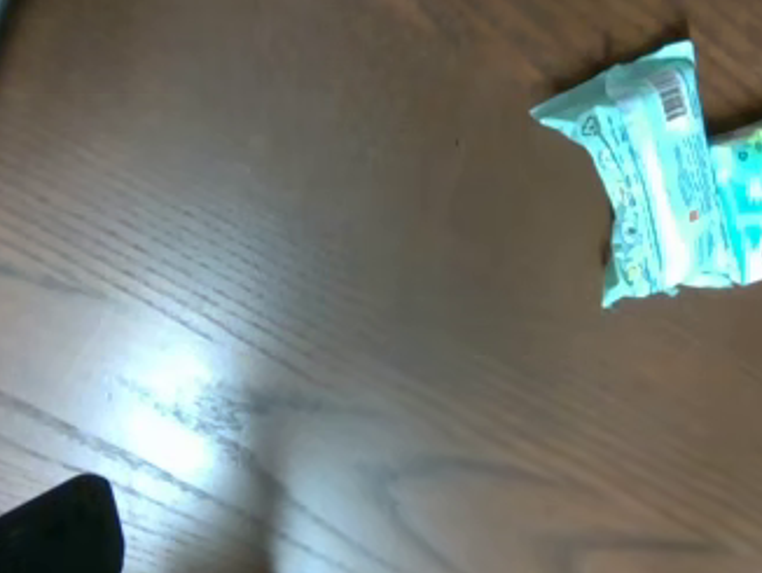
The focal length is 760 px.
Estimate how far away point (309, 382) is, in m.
0.382
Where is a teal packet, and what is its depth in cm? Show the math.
Position in the image: (627, 113)
Edges: (610, 69), (651, 292)
Apparent span = √((651 − 610)² + (292 − 69)²) = 227 px
Physical span ≈ 10.9 cm
Depth = focal length × physical span / apparent span = 760 × 10.9 / 227 = 36.5 cm
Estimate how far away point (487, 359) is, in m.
0.396
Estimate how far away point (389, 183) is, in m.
0.369
